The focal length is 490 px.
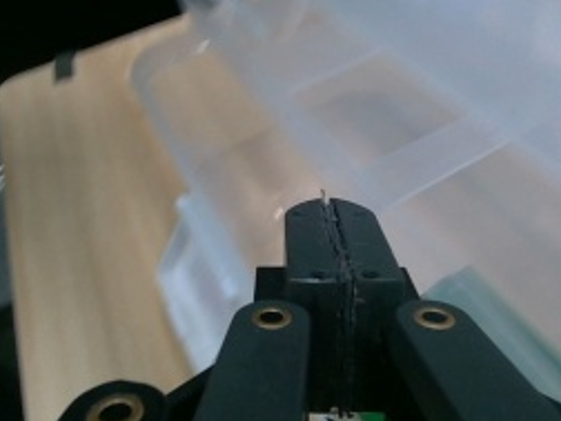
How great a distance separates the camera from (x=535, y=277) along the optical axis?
253mm

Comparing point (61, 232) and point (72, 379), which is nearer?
point (72, 379)

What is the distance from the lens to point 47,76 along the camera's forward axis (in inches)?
19.42

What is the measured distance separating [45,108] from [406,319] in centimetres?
46.9

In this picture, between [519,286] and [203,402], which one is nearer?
[203,402]

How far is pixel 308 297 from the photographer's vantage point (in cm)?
8.0

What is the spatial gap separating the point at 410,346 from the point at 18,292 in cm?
32.3

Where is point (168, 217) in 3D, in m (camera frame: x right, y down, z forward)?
(-0.081, 0.005, 0.349)

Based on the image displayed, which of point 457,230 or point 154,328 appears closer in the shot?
point 457,230

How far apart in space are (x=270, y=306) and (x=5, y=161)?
0.417 metres

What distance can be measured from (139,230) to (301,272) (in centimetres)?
28.2

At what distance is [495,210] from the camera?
10.61 inches

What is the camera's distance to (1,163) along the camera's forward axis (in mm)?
413

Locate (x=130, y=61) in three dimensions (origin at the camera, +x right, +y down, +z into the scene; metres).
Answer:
(-0.152, -0.151, 0.491)

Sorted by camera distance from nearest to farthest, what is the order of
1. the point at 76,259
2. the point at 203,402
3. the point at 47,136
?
1. the point at 203,402
2. the point at 76,259
3. the point at 47,136

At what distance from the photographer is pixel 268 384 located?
0.058m

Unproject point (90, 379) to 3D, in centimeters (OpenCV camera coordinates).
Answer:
(-10.9, 9.7, 27.7)

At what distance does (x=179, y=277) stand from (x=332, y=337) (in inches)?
7.06

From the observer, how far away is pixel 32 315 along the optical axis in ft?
1.015

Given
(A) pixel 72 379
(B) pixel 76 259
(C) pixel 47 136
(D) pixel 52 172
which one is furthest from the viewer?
(C) pixel 47 136

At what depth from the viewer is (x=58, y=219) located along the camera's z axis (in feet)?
1.185

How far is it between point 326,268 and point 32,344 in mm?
276

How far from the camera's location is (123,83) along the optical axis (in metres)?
0.467
